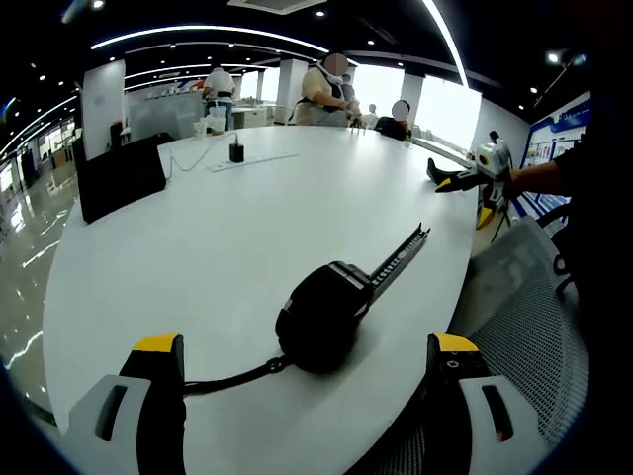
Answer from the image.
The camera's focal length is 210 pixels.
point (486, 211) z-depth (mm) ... 315
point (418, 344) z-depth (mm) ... 194
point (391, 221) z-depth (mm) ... 398
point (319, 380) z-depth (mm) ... 160
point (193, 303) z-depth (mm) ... 201
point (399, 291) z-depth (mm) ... 255
